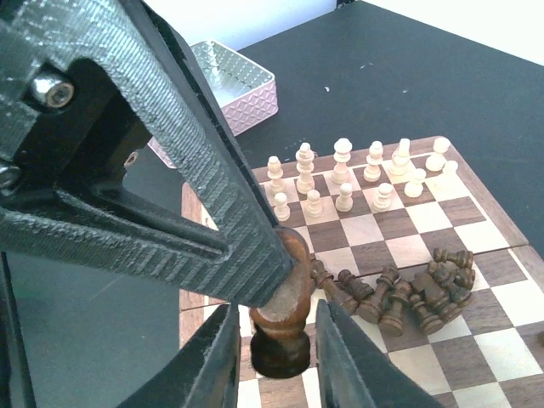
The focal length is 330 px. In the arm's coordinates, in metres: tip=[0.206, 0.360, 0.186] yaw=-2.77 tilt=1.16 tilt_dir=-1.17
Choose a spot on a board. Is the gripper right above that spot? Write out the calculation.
Board: pixel (484, 359)
Spot straight below the gripper: (278, 320)
Error right in the picture ~ 0.128 m
Error up in the picture ~ 0.029 m, ignoring height (the point only appears below the landing spot because of the viewpoint)
Picture right, in the arm's axes = (cos(yaw), sin(yaw)) = (cos(-2.77), sin(-2.77)) = (-0.932, -0.363)
Picture up, in the arm's axes = (-sin(yaw), cos(yaw)) = (0.363, -0.932)
Move = error right * picture right + error up * picture up = 0.128 * (-0.932, -0.363) + 0.029 * (0.363, -0.932) = (-0.109, -0.073) m
Target = tip + move = (0.206, 0.360) + (-0.109, -0.073) = (0.097, 0.287) m
Length of the move = sqrt((-0.109)**2 + (-0.073)**2) = 0.131 m
Lined up (within 0.02 m)? 0.131 >= 0.02, so no
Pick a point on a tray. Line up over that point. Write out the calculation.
Tray: pixel (244, 101)
Spot straight below the gripper: (278, 320)
Error right in the picture ~ -0.047 m
Error up in the picture ~ 0.321 m
Picture right, in the arm's axes = (cos(yaw), sin(yaw)) = (cos(-2.77), sin(-2.77)) = (-0.932, -0.363)
Picture up, in the arm's axes = (-sin(yaw), cos(yaw)) = (0.363, -0.932)
Move = error right * picture right + error up * picture up = -0.047 * (-0.932, -0.363) + 0.321 * (0.363, -0.932) = (0.160, -0.282) m
Target = tip + move = (0.206, 0.360) + (0.160, -0.282) = (0.366, 0.078) m
Length of the move = sqrt(0.160**2 + (-0.282)**2) = 0.324 m
Already lined up (within 0.02 m)? 0.324 >= 0.02, so no
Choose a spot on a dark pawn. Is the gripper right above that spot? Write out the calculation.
Dark pawn: pixel (359, 289)
Spot straight below the gripper: (278, 320)
Error right in the picture ~ 0.051 m
Error up in the picture ~ 0.076 m
Picture right, in the arm's axes = (cos(yaw), sin(yaw)) = (cos(-2.77), sin(-2.77)) = (-0.932, -0.363)
Picture up, in the arm's axes = (-sin(yaw), cos(yaw)) = (0.363, -0.932)
Move = error right * picture right + error up * picture up = 0.051 * (-0.932, -0.363) + 0.076 * (0.363, -0.932) = (-0.020, -0.089) m
Target = tip + move = (0.206, 0.360) + (-0.020, -0.089) = (0.186, 0.271) m
Length of the move = sqrt((-0.020)**2 + (-0.089)**2) = 0.091 m
Lined up (within 0.02 m)? 0.091 >= 0.02, so no
